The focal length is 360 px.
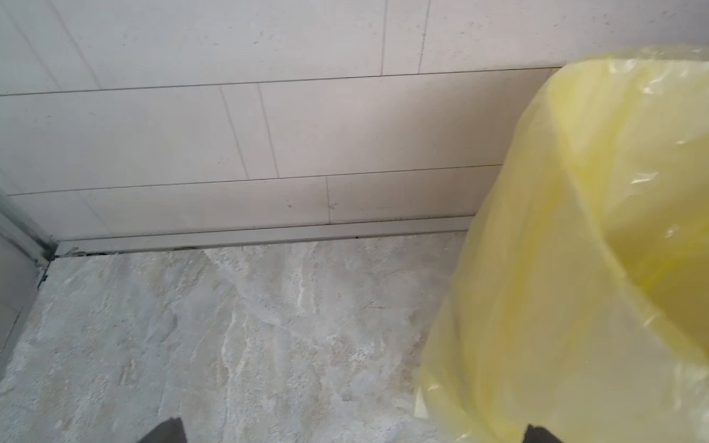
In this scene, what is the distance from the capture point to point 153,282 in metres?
0.444

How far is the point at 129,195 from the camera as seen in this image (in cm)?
44.8

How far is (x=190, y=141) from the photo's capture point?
0.398 m

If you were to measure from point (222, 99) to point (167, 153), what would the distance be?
99 mm

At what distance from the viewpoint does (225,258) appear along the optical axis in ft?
1.521

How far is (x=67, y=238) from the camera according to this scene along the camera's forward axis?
495 millimetres

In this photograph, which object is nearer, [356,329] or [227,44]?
[227,44]

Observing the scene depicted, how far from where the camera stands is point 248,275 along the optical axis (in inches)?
17.65

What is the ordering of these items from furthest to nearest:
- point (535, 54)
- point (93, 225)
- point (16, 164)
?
point (93, 225) → point (16, 164) → point (535, 54)

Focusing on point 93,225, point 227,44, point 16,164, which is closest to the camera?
point 227,44

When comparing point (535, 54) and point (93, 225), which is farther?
point (93, 225)

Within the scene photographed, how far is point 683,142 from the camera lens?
0.274m

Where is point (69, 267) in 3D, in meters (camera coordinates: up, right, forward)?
(-0.056, -0.366, 0.455)

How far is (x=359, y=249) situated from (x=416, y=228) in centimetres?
8.7

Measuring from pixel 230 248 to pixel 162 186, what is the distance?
0.354 ft

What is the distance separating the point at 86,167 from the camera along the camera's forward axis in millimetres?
411

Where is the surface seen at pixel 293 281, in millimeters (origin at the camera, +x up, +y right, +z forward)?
(-72, -77, 444)

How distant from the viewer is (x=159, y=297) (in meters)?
0.431

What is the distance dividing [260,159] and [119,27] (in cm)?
16.8

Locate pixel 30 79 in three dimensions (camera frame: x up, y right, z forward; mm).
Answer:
(123, -301, 335)

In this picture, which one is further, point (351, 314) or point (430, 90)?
point (351, 314)

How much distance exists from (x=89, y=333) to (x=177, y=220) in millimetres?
159

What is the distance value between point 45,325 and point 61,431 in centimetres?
12.4
